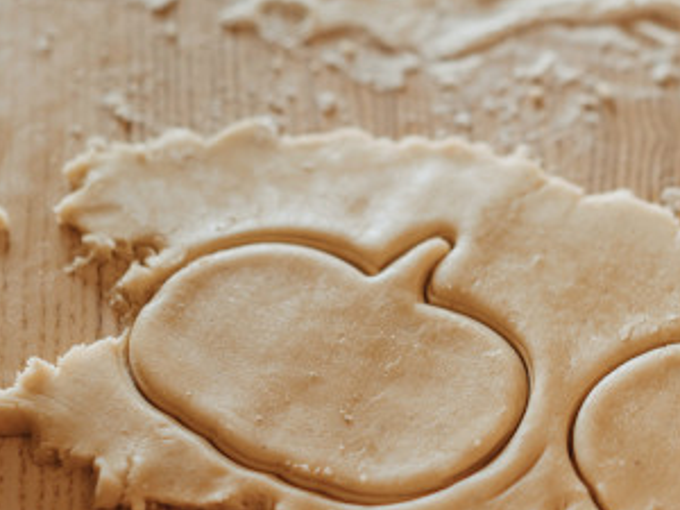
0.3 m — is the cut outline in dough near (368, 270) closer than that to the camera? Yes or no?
no
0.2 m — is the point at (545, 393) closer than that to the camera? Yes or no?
no
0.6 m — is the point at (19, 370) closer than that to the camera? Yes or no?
yes
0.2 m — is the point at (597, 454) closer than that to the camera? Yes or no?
no
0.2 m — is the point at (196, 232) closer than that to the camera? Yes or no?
no
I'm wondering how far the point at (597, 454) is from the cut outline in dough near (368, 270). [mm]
66
